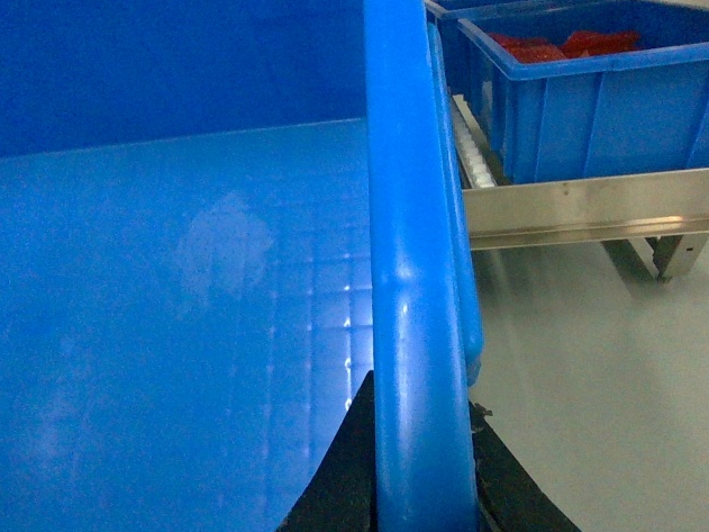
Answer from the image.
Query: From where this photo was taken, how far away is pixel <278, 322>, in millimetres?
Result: 256 millimetres
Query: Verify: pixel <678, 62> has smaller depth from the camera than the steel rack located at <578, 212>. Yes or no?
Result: yes
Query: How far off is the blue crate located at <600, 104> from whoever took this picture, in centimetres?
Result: 56.0 centimetres
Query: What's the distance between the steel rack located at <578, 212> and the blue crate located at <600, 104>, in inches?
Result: 6.1 inches
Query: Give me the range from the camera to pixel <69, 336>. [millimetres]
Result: 271 millimetres
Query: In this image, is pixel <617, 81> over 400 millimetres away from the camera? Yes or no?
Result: yes
